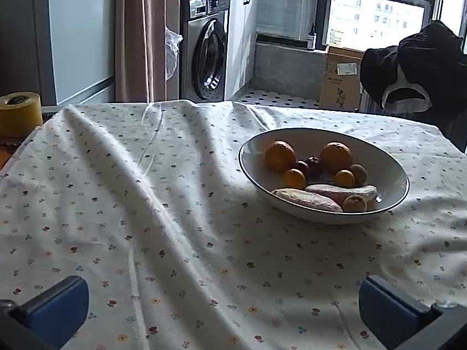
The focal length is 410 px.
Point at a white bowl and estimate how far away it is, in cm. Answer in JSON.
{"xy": [385, 172], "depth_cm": 50.5}
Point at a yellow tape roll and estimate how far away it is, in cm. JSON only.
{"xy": [19, 112], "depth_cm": 58.3}
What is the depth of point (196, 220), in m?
0.44
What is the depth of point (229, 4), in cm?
226.2
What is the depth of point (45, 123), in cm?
59.5
